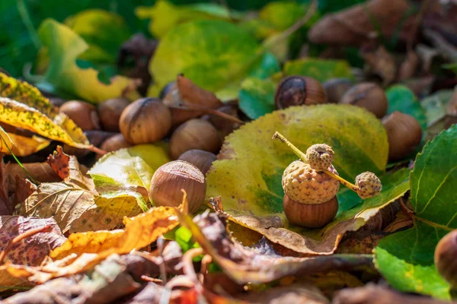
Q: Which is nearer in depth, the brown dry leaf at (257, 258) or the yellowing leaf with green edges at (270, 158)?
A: I'd say the brown dry leaf.
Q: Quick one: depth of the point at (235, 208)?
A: 22.9 cm from the camera.
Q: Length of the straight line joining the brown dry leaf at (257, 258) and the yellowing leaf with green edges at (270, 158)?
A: Best guess: 5.3 cm.
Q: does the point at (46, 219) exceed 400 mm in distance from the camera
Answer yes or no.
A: no
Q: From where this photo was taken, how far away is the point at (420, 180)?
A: It's about 21.8 cm away.
